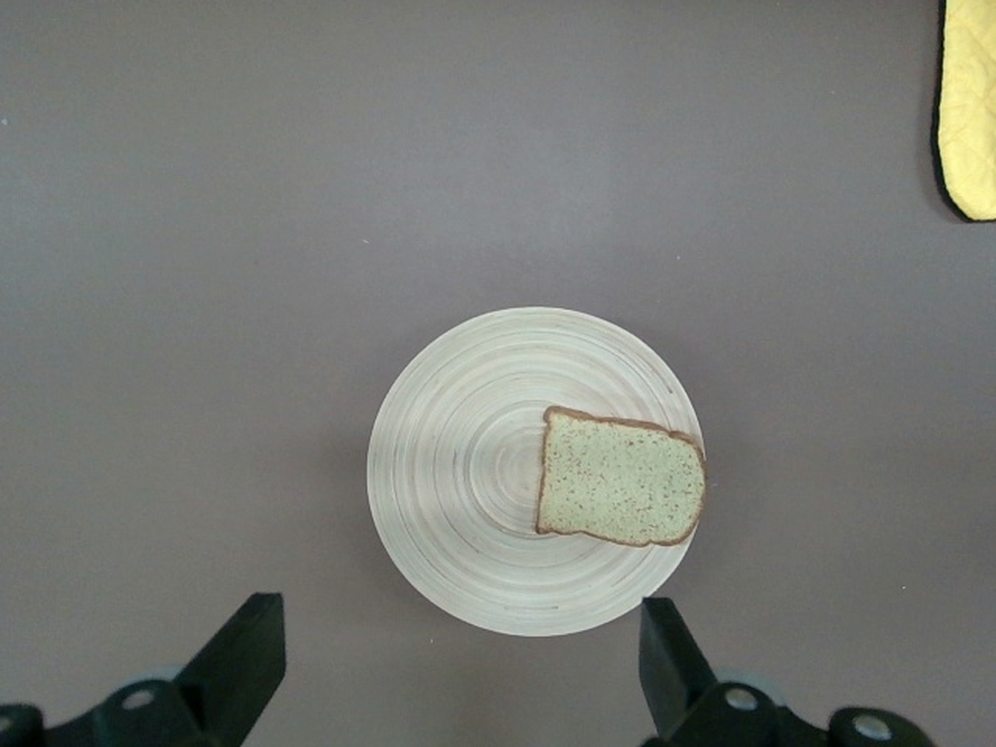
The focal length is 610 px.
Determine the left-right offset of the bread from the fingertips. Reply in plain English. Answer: 11 cm to the right, more or less.
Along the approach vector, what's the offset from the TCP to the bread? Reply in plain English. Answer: The bread: 35 cm.
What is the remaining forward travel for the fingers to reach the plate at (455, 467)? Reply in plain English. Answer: Still 39 cm.
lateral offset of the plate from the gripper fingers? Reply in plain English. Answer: Just about 3 cm to the left.
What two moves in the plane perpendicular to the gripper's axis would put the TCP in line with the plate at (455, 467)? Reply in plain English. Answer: It's 3 cm to the left and 5 cm down in the gripper's frame.
